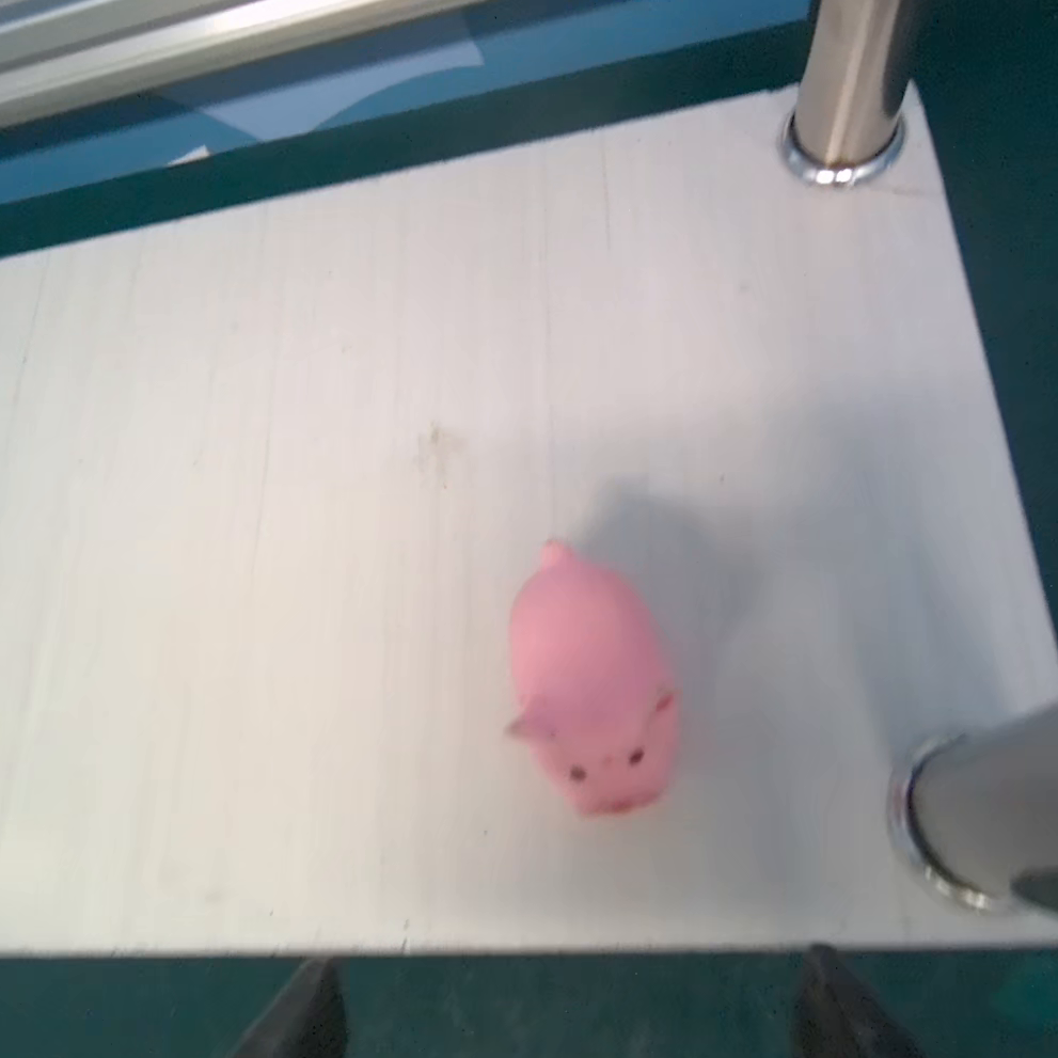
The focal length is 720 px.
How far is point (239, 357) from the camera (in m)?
0.21
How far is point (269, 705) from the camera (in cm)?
17.2
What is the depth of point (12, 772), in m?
0.18
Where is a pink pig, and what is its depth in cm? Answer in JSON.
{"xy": [599, 721], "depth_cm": 13.0}
